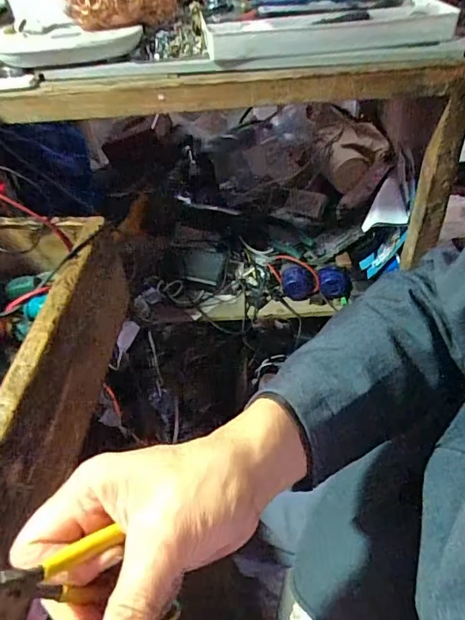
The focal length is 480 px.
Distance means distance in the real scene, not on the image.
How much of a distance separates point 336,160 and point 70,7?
1.607 feet

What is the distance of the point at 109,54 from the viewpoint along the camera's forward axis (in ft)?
1.64

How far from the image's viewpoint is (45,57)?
49.6 centimetres

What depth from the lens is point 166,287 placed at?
81.9 cm

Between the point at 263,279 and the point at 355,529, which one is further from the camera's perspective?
the point at 263,279

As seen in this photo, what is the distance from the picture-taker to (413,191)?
0.67 meters

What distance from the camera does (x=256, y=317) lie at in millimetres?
809

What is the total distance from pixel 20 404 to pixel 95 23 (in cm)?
40.3

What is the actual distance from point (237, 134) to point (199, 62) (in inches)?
17.36

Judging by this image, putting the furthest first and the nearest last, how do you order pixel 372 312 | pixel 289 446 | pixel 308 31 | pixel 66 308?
pixel 308 31, pixel 66 308, pixel 372 312, pixel 289 446

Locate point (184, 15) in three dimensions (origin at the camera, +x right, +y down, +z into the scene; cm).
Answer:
(-5.8, -35.5, 55.9)

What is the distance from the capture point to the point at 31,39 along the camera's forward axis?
19.35 inches

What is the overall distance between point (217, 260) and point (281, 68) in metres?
0.39

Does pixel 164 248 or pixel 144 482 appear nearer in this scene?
pixel 144 482

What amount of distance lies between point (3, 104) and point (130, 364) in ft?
1.92

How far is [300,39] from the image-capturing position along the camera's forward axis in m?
0.50

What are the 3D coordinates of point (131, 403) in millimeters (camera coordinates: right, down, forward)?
(-213, 196, 1019)

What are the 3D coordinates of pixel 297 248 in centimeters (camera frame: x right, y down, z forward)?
(11.1, -10.5, 80.8)

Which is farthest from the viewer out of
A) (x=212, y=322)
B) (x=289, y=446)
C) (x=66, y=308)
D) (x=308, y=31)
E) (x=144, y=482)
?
(x=212, y=322)

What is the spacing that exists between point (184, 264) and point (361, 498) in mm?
509

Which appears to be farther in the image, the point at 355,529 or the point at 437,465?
the point at 355,529

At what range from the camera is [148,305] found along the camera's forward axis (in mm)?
811

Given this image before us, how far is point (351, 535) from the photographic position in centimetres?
42.1
